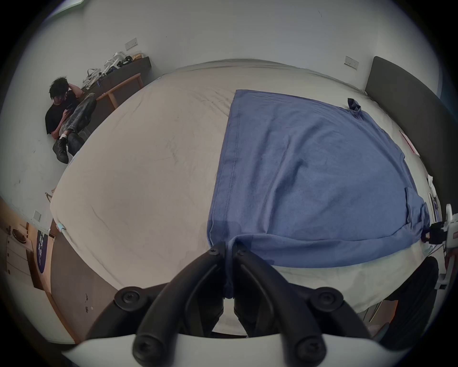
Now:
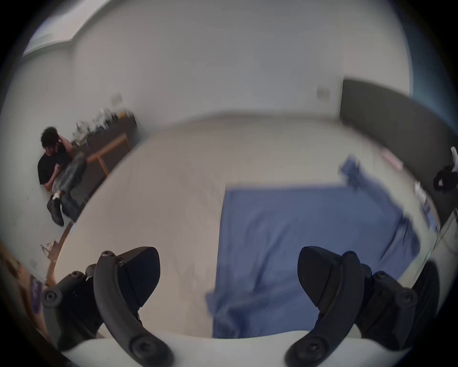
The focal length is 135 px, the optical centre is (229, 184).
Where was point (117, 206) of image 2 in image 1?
[124, 124]
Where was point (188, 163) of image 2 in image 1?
[202, 87]
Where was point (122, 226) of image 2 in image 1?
[124, 136]
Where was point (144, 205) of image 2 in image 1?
[151, 117]
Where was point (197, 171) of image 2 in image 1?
[211, 92]
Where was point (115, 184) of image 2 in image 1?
[124, 111]
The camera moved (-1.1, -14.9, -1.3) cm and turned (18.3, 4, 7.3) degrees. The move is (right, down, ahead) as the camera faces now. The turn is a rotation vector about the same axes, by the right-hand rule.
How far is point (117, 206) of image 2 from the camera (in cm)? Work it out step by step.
Same point in image 1: (124, 124)
Lens distortion: too large to triangulate
Estimated depth ≈ 44.6 cm
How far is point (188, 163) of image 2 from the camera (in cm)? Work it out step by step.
Same point in image 1: (202, 87)
Lens distortion: too large to triangulate
Estimated depth ≈ 65.3 cm
